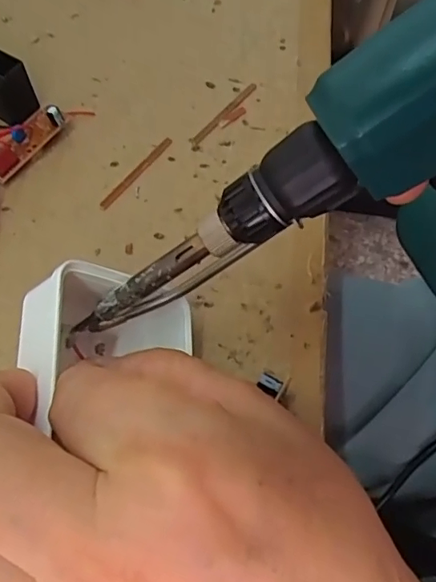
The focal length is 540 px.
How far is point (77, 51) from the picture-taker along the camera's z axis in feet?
0.902

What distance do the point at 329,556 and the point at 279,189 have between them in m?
0.089

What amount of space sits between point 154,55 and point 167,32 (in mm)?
19

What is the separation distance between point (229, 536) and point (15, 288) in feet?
0.482

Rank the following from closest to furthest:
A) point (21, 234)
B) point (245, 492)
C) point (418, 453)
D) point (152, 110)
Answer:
point (245, 492) < point (21, 234) < point (152, 110) < point (418, 453)

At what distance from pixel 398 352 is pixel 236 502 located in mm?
298

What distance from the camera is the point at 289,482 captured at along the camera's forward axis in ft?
0.407

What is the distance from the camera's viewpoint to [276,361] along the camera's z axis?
0.688 ft

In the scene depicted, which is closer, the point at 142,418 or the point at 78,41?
the point at 142,418

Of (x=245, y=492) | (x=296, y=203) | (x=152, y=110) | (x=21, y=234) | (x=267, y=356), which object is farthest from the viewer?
(x=152, y=110)

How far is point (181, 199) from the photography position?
240 mm

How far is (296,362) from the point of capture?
210 mm

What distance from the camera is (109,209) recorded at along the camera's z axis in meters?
0.236

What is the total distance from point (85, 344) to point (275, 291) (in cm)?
7.8

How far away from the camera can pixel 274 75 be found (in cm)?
27.0

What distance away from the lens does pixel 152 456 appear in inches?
4.43

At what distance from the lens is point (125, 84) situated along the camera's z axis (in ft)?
0.874

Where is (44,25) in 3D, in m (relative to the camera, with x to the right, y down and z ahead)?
(-0.093, -0.142, 0.282)

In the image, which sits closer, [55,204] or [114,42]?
[55,204]

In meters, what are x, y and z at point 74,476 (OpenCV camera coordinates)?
(-0.030, 0.038, 0.115)

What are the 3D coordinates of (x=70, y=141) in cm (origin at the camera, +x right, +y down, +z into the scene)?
(-7.0, -7.0, 25.3)

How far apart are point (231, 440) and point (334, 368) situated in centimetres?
29.0
